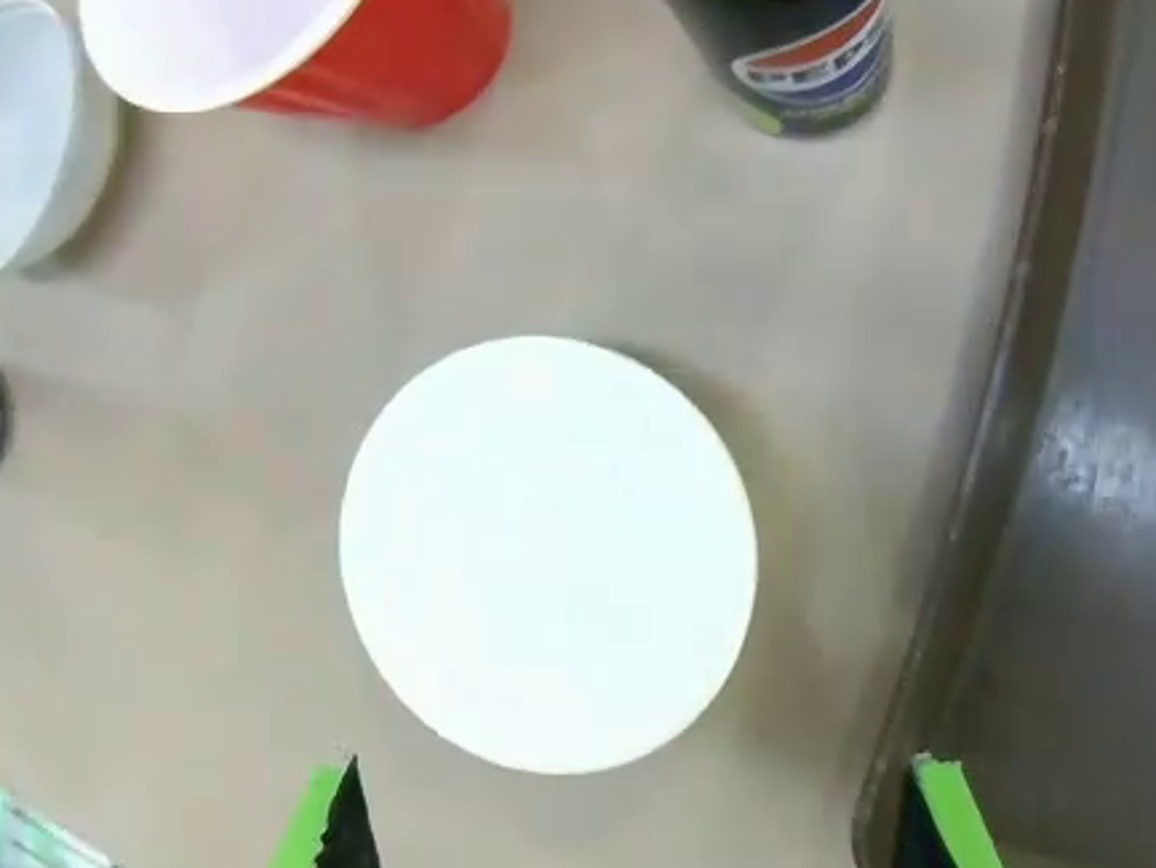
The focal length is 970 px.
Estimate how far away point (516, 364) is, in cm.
23.6
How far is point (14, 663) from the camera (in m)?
0.37
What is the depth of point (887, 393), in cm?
26.1
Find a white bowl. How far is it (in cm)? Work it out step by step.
Location: (548, 554)
Endpoints: (548, 337), (548, 773)
Size in the image = 773 − 337 = 436 px
True size ≈ 11.3 cm
Depth = focal length × true size / size in the image = 970 × 11.3 / 436 = 25.1 cm
